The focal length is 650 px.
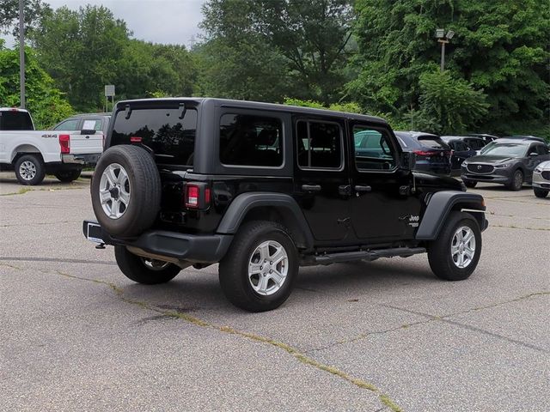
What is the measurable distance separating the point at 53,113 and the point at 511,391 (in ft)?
83.1

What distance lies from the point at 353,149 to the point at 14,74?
23280mm

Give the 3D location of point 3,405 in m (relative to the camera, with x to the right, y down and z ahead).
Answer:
(-1.54, 1.13, 3.67)

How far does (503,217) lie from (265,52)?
41.9 metres

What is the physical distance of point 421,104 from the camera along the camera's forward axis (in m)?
34.7

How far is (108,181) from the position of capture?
5.62 meters

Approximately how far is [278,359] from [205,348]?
0.56m

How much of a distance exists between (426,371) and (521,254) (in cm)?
540

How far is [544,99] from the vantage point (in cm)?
3822

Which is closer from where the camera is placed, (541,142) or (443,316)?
(443,316)

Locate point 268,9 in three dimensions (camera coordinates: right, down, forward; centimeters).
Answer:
(-55, -1675, 5509)

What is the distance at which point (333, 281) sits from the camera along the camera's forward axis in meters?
7.16

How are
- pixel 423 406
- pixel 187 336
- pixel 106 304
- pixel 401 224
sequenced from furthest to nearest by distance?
pixel 401 224
pixel 106 304
pixel 187 336
pixel 423 406

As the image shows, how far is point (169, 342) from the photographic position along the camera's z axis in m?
4.82

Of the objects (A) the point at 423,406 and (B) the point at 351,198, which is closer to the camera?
(A) the point at 423,406

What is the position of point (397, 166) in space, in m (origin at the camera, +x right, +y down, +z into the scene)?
(1.33, -0.43, 7.00)

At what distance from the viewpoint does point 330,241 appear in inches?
247

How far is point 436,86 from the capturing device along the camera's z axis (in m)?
32.3

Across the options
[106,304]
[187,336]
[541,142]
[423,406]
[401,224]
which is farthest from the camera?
[541,142]

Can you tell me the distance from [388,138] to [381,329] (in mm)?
2442

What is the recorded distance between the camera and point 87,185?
1791 cm

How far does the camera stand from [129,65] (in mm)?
66250

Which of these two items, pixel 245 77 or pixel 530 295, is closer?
pixel 530 295
